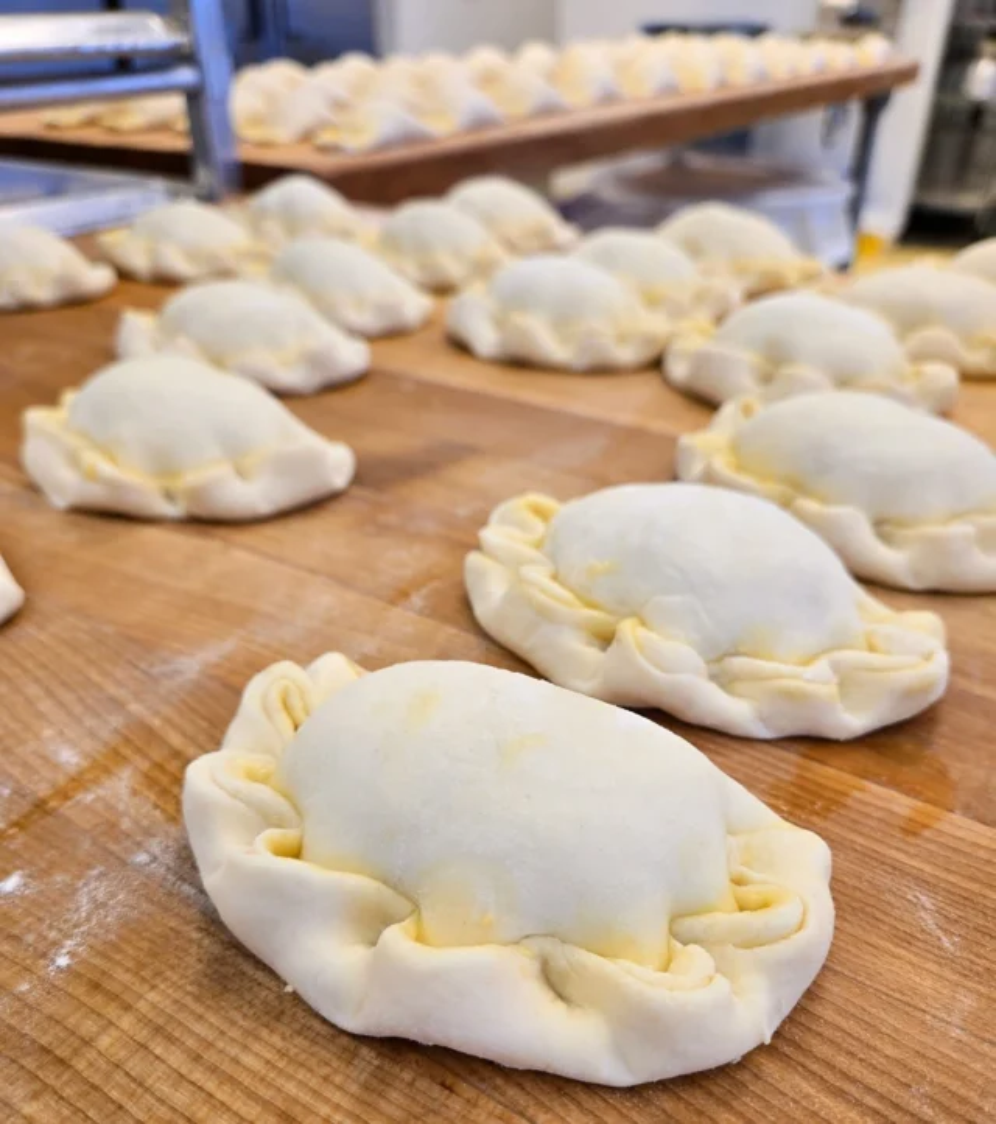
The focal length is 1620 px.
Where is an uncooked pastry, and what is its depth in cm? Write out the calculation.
Pixel: (506, 871)
Edges: (189, 777), (819, 964)
Apparent span = √((819 - 189)² + (964 - 777)²) = 657 px
Real span ≈ 13.0 cm
Distance from the camera = focal length · real span / apparent span = 1620 · 13.0 / 657 = 32.1 cm
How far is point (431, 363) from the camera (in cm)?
46.8
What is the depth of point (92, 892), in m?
0.332
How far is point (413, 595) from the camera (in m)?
0.382
